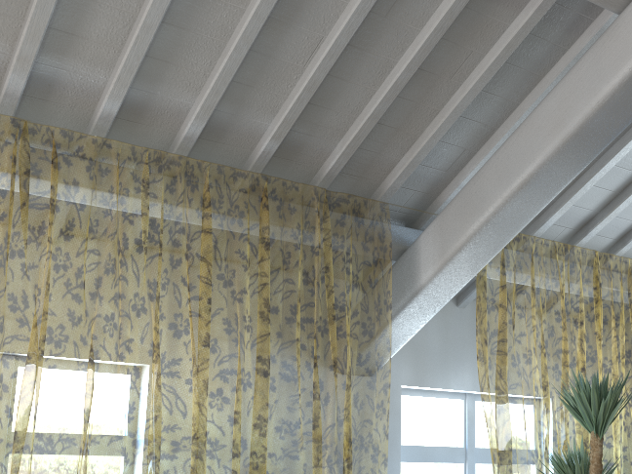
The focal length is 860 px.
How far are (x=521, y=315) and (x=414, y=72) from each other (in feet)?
26.2

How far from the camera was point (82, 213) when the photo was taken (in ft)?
32.5

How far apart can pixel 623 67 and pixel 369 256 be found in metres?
6.76

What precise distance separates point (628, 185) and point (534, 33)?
171cm

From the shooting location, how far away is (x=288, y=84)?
4.41 m

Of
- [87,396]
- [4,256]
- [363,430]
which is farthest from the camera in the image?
[87,396]

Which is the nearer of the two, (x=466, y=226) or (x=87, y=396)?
(x=466, y=226)

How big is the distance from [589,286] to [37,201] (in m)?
7.42

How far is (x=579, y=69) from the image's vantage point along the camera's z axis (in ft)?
13.9

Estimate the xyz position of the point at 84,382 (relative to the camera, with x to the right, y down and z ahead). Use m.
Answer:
(-2.50, 1.58, 9.50)

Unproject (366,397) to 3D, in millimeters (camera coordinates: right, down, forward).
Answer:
(614, 1965, 10495)

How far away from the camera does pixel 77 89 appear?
13.7 ft

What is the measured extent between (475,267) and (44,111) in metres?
2.47

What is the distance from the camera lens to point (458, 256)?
4.89 m

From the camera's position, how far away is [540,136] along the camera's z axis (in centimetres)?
440

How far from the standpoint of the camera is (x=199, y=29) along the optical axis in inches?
159

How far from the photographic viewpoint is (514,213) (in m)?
4.67

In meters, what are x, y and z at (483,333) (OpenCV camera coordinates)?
(3.06, 1.76, 15.60)

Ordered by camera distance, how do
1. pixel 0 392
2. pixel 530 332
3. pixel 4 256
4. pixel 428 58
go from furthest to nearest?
pixel 530 332, pixel 4 256, pixel 0 392, pixel 428 58

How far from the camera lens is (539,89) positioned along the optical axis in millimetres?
4732

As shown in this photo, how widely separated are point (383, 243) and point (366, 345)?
4.20ft

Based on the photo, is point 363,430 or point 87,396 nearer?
point 363,430

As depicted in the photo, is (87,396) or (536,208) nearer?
(536,208)
